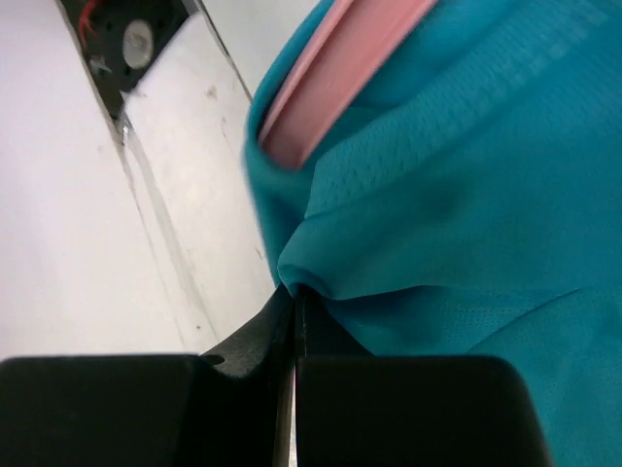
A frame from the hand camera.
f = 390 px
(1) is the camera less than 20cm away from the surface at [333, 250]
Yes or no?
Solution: yes
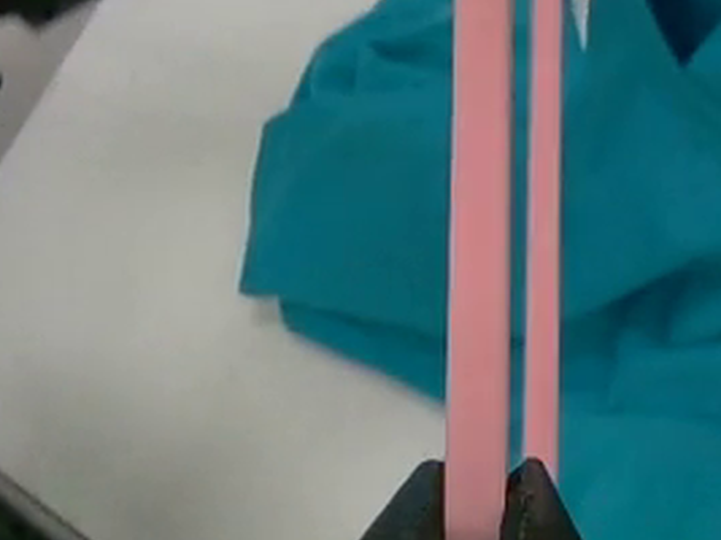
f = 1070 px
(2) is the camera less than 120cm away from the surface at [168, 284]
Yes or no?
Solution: yes
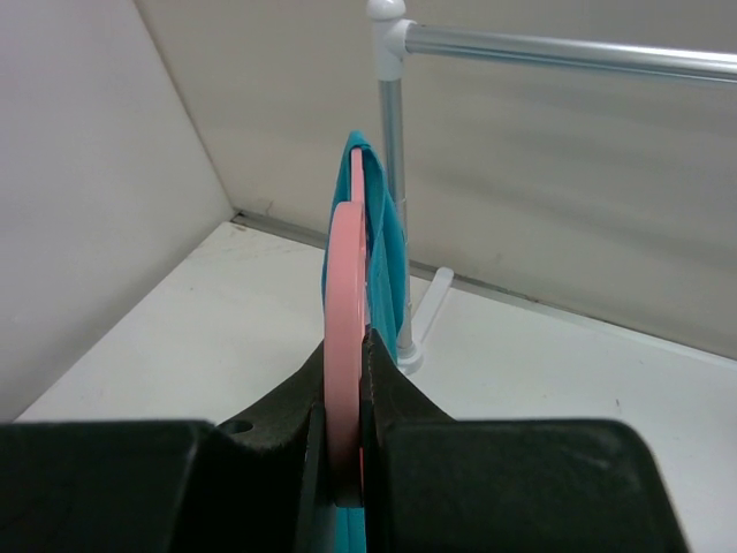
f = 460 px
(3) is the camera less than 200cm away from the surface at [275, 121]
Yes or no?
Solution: yes
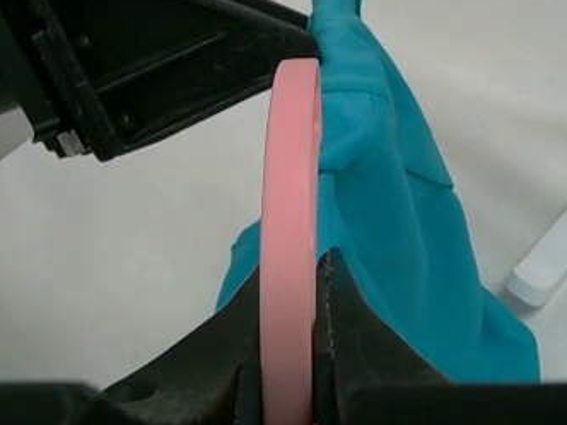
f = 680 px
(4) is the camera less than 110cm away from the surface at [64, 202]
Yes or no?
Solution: yes
